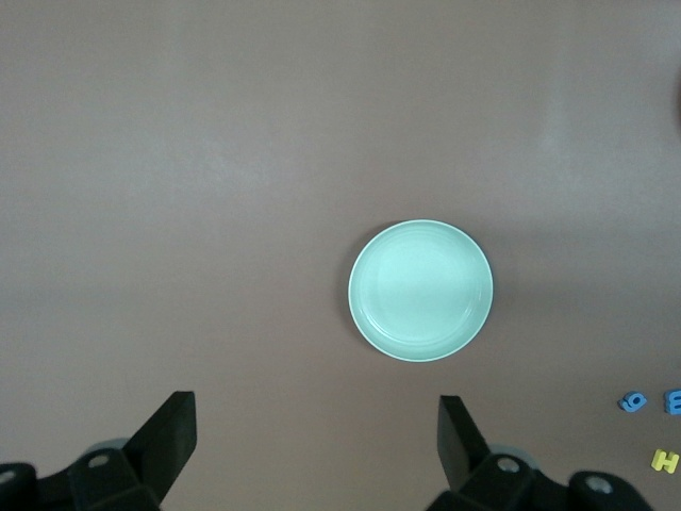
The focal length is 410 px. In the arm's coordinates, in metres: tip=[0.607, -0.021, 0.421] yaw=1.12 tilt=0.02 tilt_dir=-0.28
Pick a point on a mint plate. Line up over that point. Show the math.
Mint plate: at (420, 291)
Where the gripper would land: (335, 271)
Gap right in the image: about 0.120 m
Gap up in the image: about -0.031 m
Image right, in the arm's axes = (cos(yaw), sin(yaw)) = (cos(1.12), sin(1.12)) = (0.436, 0.900)
Image up, in the arm's axes = (-sin(yaw), cos(yaw)) = (-0.900, 0.436)
Move = gap right * image right + gap up * image up = 0.120 * (0.436, 0.900) + (-0.031) * (-0.900, 0.436) = (0.080, 0.094) m
Goal = tip + move = (0.607, -0.021) + (0.080, 0.094) = (0.687, 0.073) m
Length of the move = sqrt(0.080^2 + 0.094^2) = 0.123 m
Lined up before the move (within 0.02 m)? 0.123 >= 0.02, so no
